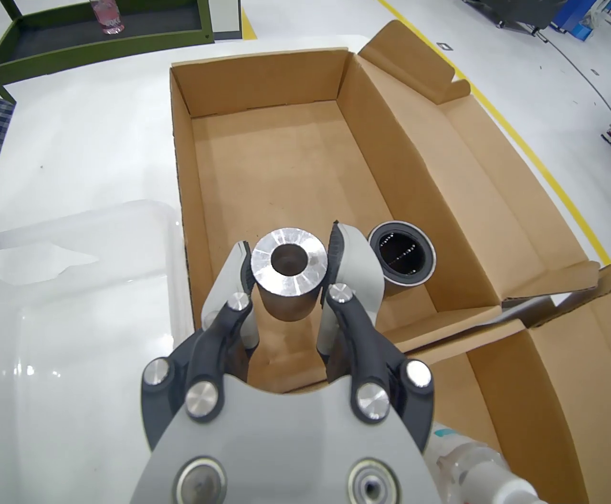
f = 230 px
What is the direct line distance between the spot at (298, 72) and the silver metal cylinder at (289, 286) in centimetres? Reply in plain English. approx 29 centimetres
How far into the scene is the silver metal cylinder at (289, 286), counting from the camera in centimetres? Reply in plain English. It's 10 centimetres away.
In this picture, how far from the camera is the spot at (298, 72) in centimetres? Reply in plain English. It's 27 centimetres away.
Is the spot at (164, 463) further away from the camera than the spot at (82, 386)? no
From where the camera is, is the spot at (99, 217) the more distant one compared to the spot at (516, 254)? no
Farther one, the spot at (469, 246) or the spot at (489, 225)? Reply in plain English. Probably the spot at (489, 225).
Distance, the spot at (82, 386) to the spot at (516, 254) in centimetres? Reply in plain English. Roughly 42 centimetres.
